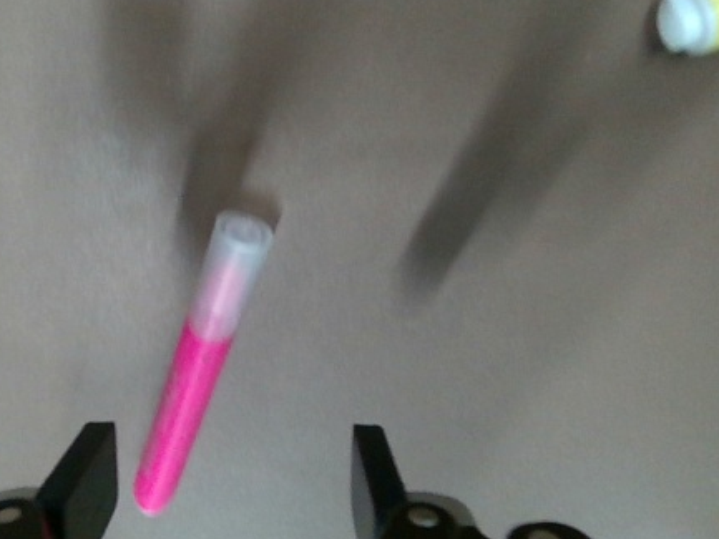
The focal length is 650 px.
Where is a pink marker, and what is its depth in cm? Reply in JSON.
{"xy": [239, 246], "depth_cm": 16.5}
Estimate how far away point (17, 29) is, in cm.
14.7
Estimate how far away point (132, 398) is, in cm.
22.0
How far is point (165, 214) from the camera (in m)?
0.174
